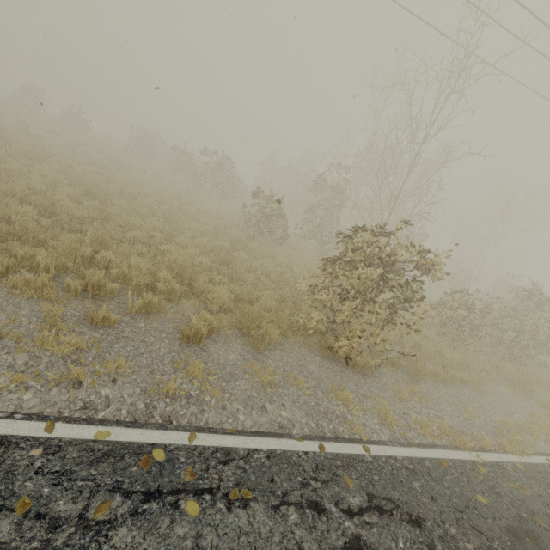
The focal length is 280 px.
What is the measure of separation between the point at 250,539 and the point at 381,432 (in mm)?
3011

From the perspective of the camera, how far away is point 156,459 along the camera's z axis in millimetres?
2783

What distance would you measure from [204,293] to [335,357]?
137 inches

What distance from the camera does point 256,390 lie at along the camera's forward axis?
14.7ft

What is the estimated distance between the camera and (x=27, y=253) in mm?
5176

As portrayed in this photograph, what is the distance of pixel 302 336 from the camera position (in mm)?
6418

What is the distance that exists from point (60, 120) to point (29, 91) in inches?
220

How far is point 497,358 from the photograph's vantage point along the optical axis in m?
10.8

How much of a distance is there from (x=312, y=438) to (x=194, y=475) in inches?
69.1

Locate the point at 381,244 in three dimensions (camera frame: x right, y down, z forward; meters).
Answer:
(2.43, -0.70, 6.31)

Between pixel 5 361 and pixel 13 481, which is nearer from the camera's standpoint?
pixel 13 481

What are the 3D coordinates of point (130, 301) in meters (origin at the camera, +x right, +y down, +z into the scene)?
(-2.59, 0.47, 4.93)

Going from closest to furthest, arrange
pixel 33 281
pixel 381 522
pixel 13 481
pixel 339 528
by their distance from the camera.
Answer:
1. pixel 13 481
2. pixel 339 528
3. pixel 381 522
4. pixel 33 281

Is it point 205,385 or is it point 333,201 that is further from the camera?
point 333,201

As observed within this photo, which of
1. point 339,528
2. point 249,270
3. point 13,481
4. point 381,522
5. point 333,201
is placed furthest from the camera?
point 333,201

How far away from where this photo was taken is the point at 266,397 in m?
4.43

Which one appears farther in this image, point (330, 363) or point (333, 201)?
point (333, 201)

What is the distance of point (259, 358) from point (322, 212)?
1158 cm

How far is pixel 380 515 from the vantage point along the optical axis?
3.14 m

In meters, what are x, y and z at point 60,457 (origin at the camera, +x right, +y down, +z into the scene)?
(-1.95, 1.66, 2.50)

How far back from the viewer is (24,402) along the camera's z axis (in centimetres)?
293

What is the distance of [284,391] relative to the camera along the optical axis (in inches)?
186
